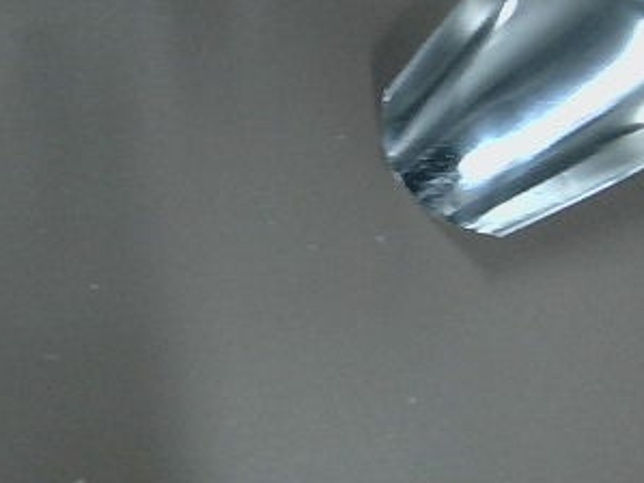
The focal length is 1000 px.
the spot at (533, 350) camera distance ... 40.2 centimeters
depth at the spot at (403, 462) ... 39.8 centimeters
true distance the spot at (571, 205) to the spot at (533, 350) ... 5.8 centimeters
the spot at (242, 402) distance from lens ... 39.4 centimeters
depth to the spot at (39, 184) ... 38.9 centimeters
depth reading for the spot at (638, 67) ... 37.9 centimeters
sensor-to-spot at (341, 119) distance ... 39.7 centimeters
the spot at (403, 462)–the spot at (242, 402) distance ... 6.6 centimeters
